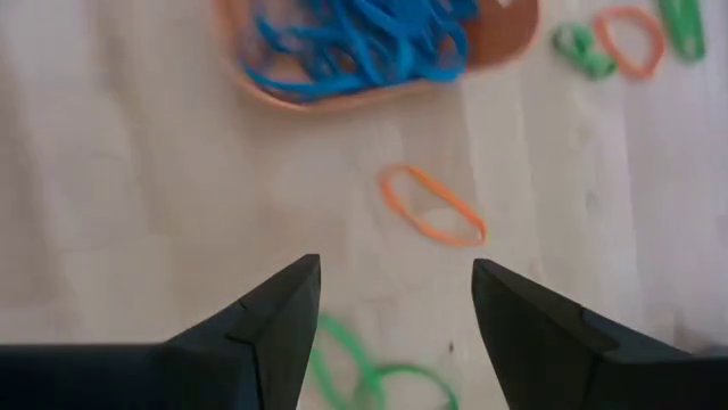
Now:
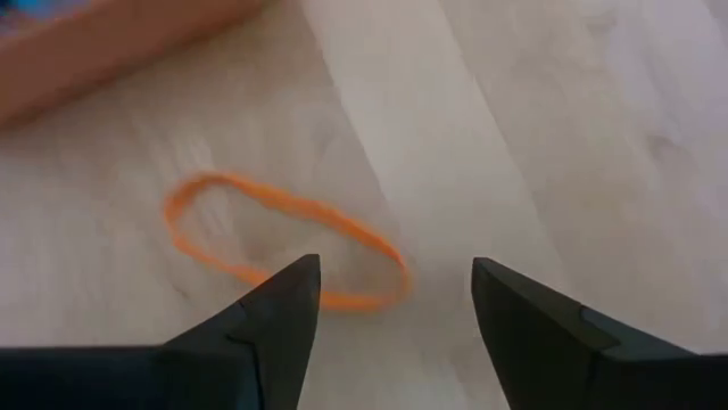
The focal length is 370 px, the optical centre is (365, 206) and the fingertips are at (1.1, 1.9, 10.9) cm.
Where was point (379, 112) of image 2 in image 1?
[485, 150]
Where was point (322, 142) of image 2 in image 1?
[456, 160]
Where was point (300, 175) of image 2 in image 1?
[442, 174]
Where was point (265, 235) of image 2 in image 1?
[422, 200]
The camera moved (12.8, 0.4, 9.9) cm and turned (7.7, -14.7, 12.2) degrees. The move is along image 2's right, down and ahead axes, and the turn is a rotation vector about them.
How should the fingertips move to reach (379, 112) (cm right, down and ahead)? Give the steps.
Same point in image 1: (485, 150)
Lens distortion: small
Without the rotation = (485, 150) rotated by (-7.7, 14.7, -12.2) degrees = (587, 159)
Shift in x = 587 - 379 = 208 px
Pixels from centre = 587 - 365 = 222 px
Depth = (focal length * move right - pixels from centre * move ahead) / shift = (370 * 12.8 - 222 * 9.9) / 208 = (4736 - 2197.8) / 208 = 2538.2 / 208 = 12.2 cm
Right of the camera = (x - centre x) * depth / focal length = (379 - 365) * 12.2 / 370 = 0.5 cm
Down from the camera = (y - centre y) * depth / focal length = (112 - 206) * 12.2 / 370 = -3.1 cm
From the fingertips = (right, down, depth) - fingertips = (0.5, -3.1, 12.2) - (1.1, 1.9, 10.9) = (-0.6, -5.0, 1.3) cm
Between the fingers? no
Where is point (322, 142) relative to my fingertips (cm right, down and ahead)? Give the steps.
Same point in image 1: (456, 160)
Lens distortion: small
Without the rotation = (456, 160) rotated by (-7.7, 14.7, -12.2) degrees = (556, 177)
Shift in x = 556 - 322 = 234 px
Pixels from centre = 556 - 365 = 191 px
Depth = (focal length * move right - pixels from centre * move ahead) / shift = (370 * 12.8 - 191 * 9.9) / 234 = (4736 - 1890.9) / 234 = 2845.1 / 234 = 12.2 cm
Right of the camera = (x - centre x) * depth / focal length = (322 - 365) * 12.2 / 370 = -1.4 cm
Down from the camera = (y - centre y) * depth / focal length = (142 - 206) * 12.2 / 370 = -2.1 cm
From the fingertips = (right, down, depth) - fingertips = (-1.4, -2.1, 12.2) - (1.1, 1.9, 10.9) = (-2.5, -4.0, 1.3) cm
Between the fingers? no
